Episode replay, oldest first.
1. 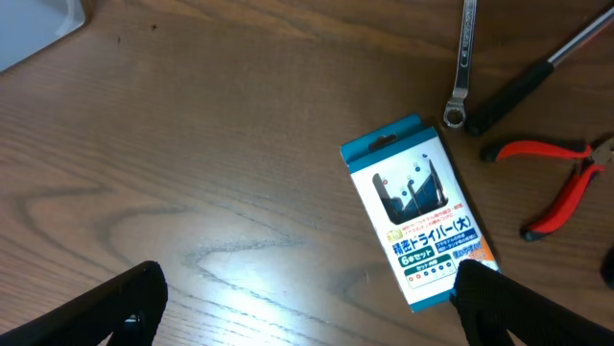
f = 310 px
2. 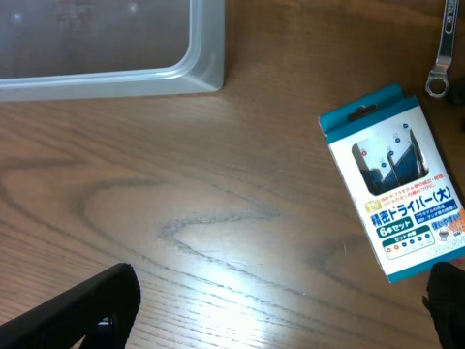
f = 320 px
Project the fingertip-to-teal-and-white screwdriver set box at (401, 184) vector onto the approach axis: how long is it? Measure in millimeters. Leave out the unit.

150

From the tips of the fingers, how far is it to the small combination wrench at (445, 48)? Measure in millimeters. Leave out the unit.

252

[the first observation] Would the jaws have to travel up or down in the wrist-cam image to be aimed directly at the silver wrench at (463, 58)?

up

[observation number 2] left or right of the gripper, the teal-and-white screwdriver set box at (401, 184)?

right

